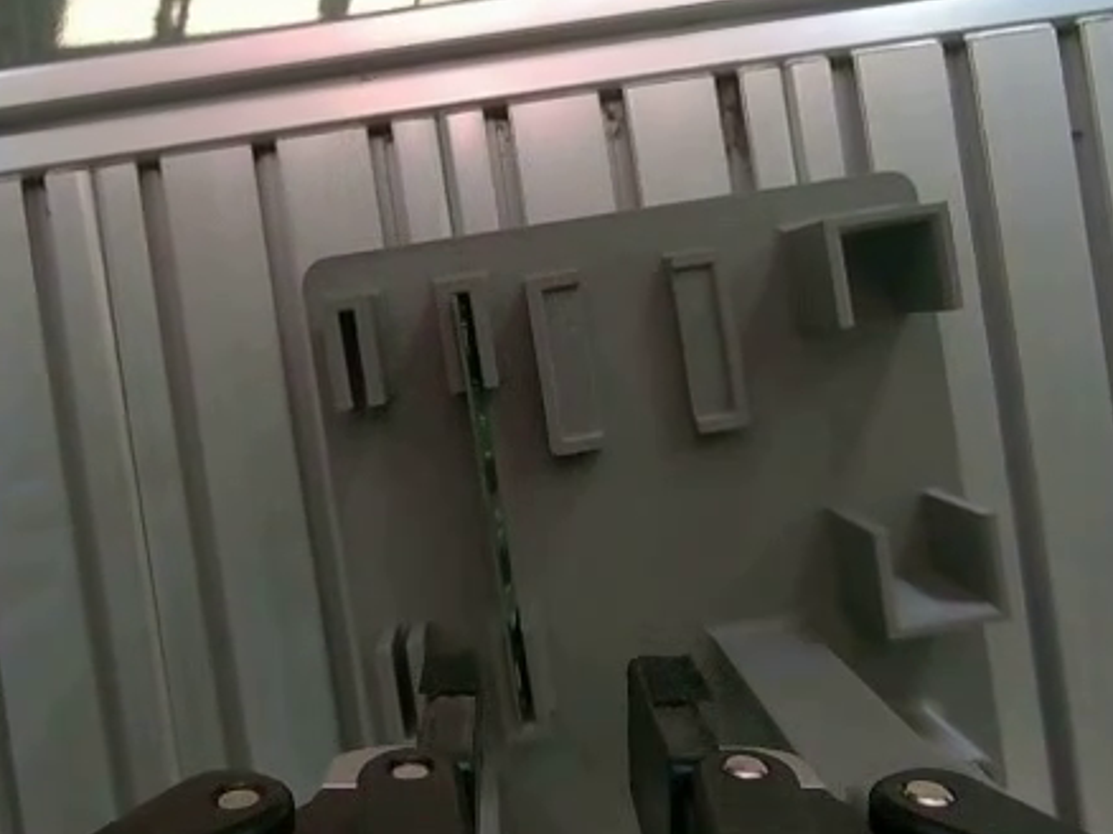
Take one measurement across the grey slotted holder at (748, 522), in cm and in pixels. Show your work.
True size ~ 20.6 cm
Edges: (350, 583), (963, 491)
Apparent size = sqrt((963 - 350)**2 + (583 - 491)**2) = 620 px
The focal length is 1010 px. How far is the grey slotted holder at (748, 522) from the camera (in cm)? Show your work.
Depth = focal length * true size / apparent size = 1010 * 20.6 / 620 = 33.6 cm
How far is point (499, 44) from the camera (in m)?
0.34
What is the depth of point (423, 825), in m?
0.10
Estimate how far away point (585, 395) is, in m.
0.32
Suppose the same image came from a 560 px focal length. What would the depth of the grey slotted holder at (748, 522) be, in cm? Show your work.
Depth = focal length * true size / apparent size = 560 * 20.6 / 620 = 18.6 cm
